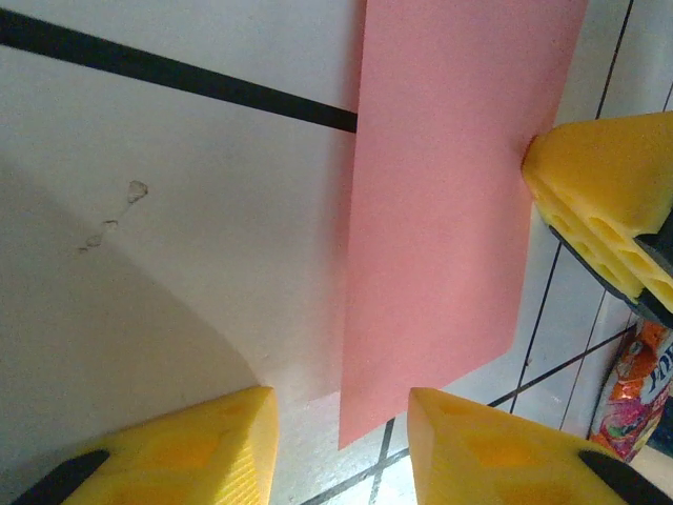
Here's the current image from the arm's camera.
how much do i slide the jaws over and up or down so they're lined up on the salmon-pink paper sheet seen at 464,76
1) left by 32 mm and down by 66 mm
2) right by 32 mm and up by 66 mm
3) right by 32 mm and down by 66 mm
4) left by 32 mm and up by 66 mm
2) right by 32 mm and up by 66 mm
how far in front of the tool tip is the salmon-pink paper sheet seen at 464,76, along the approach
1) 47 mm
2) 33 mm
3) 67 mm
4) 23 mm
1) 47 mm
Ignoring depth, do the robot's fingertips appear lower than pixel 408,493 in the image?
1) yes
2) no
2) no
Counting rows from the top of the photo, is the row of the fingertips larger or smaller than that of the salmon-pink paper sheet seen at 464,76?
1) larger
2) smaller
1) larger
